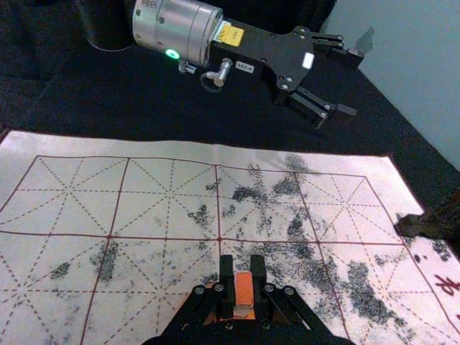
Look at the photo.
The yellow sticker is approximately 23 millimeters in width.
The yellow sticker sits 267 millimeters from the camera.
